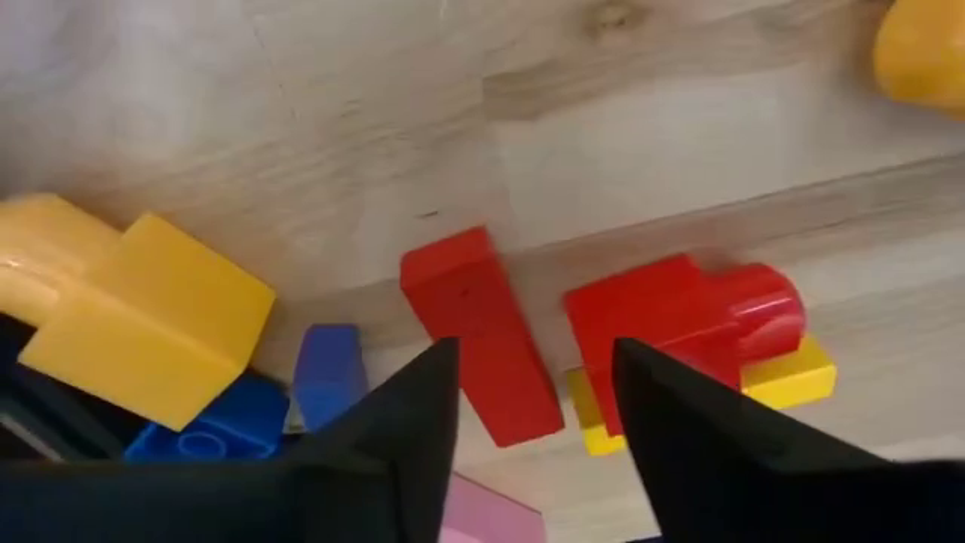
To place the yellow brick located at (792, 376) at the horizontal centre of the image, should we move it left or right?
Answer:
left
To back off from the red stud brick located at (686, 320), should the gripper slide right or left?
Answer:
left
Is the red bar located at (481, 335) out of reach for the gripper fingertips if they can only go 6 cm in a straight line? True or false?
Answer:
false
If we drive the gripper forward 0.8 cm, do the fingertips stop short of the point where they'd be even with the red stud brick located at (686, 320)? True or false?
Answer:
true
Quick check: if the gripper pushes 4.2 cm straight ahead, do the fingertips go beyond the yellow brick located at (792, 376)? True or false?
Answer:
true
